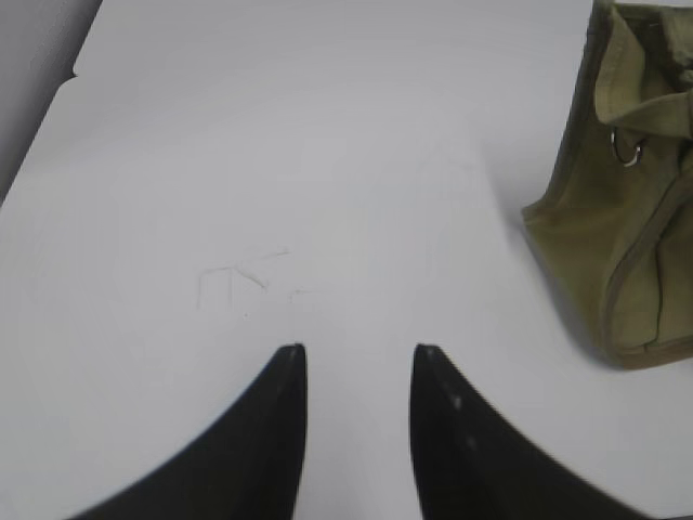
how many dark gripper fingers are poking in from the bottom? Two fingers
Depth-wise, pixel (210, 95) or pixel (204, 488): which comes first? Pixel (204, 488) is nearer the lens.
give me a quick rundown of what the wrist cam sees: A mostly bare white surface fills the view, with a few faint lines on it. An olive-green fabric item with a metal ring sits at the upper right, cut off by the edge of the photo. Dark gripper fingers reach in from the bottom, not holding anything.
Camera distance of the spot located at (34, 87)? Roughly 59.9 cm.
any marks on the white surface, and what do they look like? Yes, there are a few thin, faint grey scratch-like lines left of the middle.
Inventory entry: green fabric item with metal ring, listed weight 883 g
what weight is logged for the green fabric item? The logged weight is 883 g.
